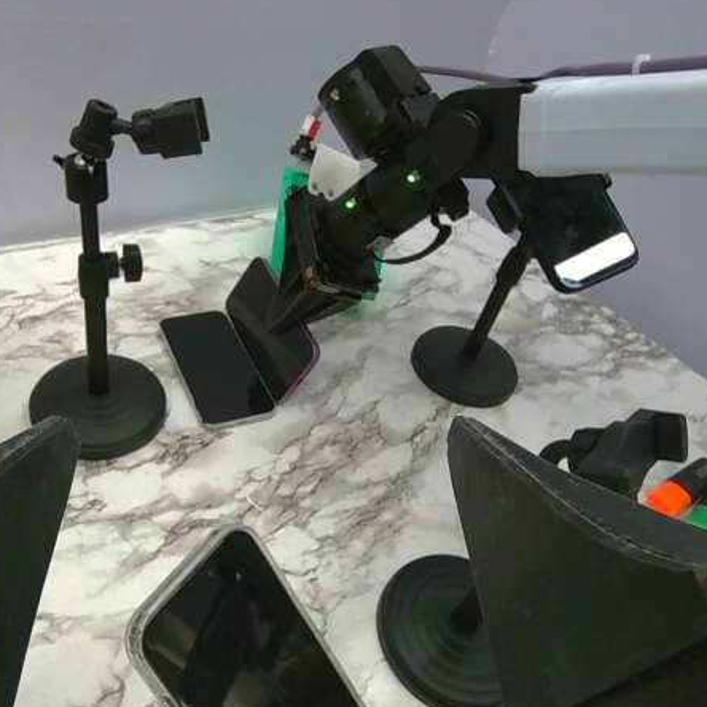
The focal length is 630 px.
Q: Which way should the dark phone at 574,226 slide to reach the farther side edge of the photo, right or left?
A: left
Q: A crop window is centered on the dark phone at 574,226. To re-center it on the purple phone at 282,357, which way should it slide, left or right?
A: left
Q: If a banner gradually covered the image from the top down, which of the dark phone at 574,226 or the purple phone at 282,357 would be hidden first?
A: the dark phone
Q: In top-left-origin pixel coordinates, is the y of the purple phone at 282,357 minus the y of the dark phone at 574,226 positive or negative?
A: positive
